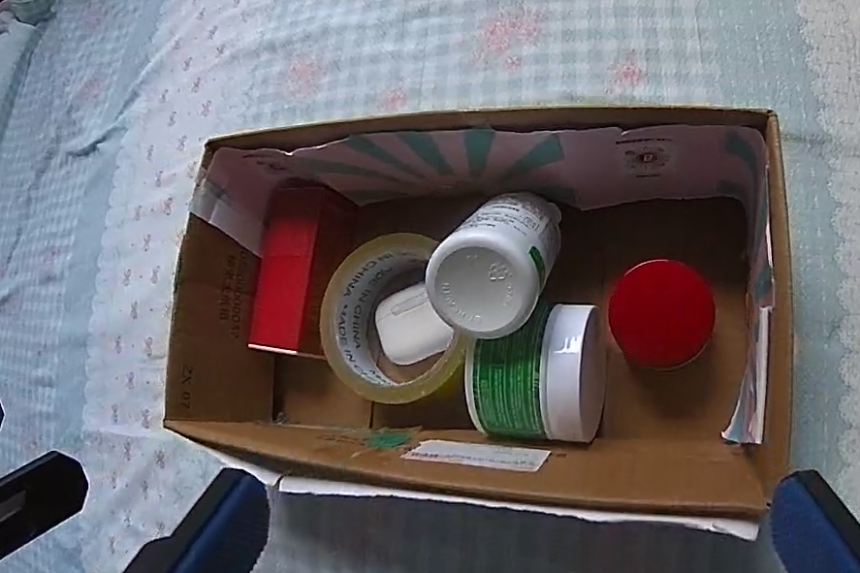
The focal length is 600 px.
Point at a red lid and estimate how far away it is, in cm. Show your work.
Pixel: (662, 302)
Opposite edges: (607, 313), (715, 313)
Span in pixels = 715 - 607 = 108 px
Real span ≈ 5.1 cm
Depth = focal length · real span / span in pixels = 600 · 5.1 / 108 = 28.3 cm
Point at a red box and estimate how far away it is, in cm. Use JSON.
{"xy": [307, 237], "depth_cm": 33.8}
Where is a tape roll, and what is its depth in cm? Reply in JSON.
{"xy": [377, 268], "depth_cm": 33.7}
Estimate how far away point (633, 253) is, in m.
0.323
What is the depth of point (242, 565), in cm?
9.8
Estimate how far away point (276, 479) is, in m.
0.268
